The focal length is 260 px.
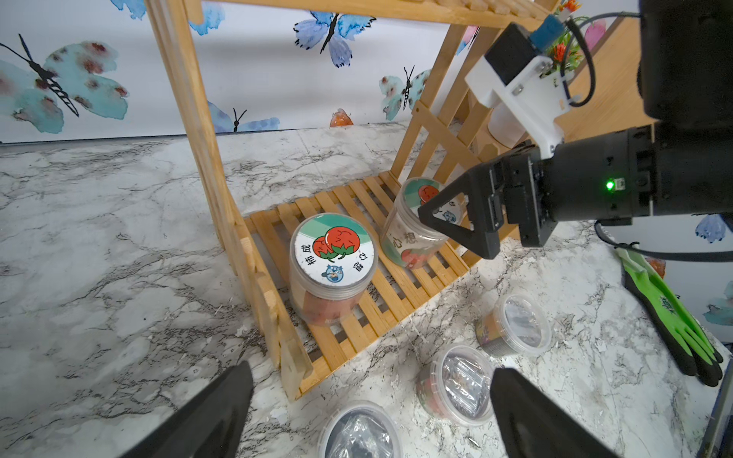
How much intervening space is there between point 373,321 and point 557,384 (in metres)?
0.274

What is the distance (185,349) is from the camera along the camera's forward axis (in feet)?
0.836

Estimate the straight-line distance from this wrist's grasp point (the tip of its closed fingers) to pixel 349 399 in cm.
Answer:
21.2

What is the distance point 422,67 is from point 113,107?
1.751 ft

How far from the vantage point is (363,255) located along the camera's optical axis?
0.244 m

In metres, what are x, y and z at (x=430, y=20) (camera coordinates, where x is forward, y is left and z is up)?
(0.154, -0.036, 0.120)

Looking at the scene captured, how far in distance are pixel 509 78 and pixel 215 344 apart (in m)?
0.341

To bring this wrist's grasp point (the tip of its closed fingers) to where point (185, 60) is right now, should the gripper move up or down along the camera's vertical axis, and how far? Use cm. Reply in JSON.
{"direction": "up", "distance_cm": 11.5}

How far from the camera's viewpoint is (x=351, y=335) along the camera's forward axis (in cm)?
28.9

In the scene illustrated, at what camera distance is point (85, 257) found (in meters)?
0.274

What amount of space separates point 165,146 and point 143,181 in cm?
6.9

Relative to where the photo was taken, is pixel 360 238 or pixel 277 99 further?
pixel 277 99

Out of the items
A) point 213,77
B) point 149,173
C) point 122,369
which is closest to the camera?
point 122,369

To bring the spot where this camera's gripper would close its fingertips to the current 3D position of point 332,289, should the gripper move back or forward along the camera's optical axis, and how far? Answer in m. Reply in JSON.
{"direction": "forward", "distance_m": 0.122}

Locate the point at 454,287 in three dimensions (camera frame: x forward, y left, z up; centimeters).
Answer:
(39.0, -12.8, -7.8)

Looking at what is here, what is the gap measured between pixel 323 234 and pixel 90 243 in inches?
10.51

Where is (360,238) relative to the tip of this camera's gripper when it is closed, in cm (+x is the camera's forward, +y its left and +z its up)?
(15.8, 0.9, 4.5)

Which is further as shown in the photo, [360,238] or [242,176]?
[242,176]

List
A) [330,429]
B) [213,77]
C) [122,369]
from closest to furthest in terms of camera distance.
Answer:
[330,429] → [122,369] → [213,77]

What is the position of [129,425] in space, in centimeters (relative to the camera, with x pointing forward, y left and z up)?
(21.6, 20.3, -15.2)

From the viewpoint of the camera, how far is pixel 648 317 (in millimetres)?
479

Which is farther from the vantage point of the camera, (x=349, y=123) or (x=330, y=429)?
(x=349, y=123)

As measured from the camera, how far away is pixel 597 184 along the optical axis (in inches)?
6.20

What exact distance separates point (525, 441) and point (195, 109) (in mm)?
177

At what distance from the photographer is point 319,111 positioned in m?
0.501

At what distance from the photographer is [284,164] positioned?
42.8 centimetres

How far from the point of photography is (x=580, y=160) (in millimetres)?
163
